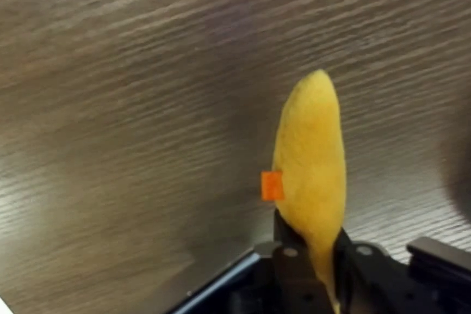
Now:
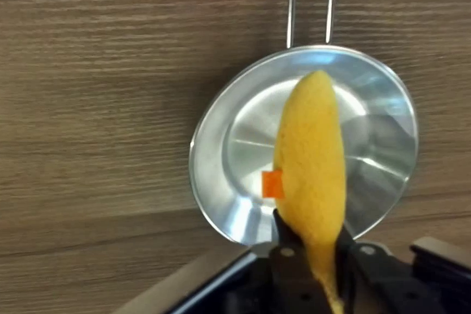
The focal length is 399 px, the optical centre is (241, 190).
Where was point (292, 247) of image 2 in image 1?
on the gripper
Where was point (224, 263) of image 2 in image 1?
on the gripper
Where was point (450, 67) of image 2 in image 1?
out of view
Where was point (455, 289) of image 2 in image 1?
on the gripper
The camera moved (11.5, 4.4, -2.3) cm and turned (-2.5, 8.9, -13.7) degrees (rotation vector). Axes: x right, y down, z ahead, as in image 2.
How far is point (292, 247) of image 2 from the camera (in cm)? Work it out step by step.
In image 1: it moves with the camera, so can't triangulate
Depth: about 13.2 cm
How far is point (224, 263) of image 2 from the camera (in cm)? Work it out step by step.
In image 1: it moves with the camera, so can't triangulate
Depth: about 11.6 cm
